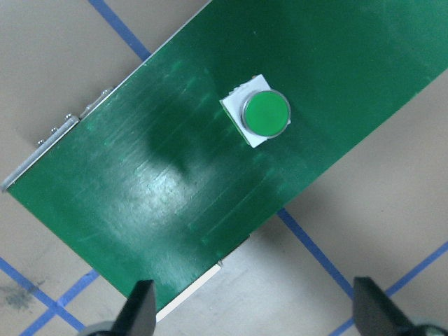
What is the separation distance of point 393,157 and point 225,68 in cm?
20.9

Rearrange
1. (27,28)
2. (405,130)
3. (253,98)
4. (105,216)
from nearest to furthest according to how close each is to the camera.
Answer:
1. (253,98)
2. (105,216)
3. (27,28)
4. (405,130)

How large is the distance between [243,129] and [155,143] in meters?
0.064

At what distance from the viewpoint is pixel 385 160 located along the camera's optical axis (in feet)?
1.085

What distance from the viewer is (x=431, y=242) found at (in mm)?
356

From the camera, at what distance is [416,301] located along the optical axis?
371 millimetres

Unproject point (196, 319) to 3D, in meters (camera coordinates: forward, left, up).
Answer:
(0.350, 0.034, -0.166)

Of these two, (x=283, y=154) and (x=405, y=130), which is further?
(x=405, y=130)

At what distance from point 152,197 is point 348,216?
0.689 ft

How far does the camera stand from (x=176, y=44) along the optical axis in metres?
0.222

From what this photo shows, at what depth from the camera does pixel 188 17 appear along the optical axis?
0.934 ft

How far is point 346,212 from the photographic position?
0.339m

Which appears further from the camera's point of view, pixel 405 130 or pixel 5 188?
pixel 405 130

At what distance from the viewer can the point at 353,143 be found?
246 mm

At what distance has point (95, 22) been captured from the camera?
0.278m

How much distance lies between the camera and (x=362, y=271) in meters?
0.356

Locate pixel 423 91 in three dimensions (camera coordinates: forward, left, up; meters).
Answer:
(0.319, -0.193, 0.073)

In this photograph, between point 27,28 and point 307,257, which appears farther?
point 307,257

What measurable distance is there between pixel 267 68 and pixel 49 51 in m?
0.192

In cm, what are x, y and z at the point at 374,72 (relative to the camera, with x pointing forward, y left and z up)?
(23.7, -10.8, 6.9)

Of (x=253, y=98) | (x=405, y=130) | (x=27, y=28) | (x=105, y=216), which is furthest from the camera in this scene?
(x=405, y=130)

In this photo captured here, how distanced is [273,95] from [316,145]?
0.057m

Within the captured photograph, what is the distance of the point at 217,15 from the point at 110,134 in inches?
4.39
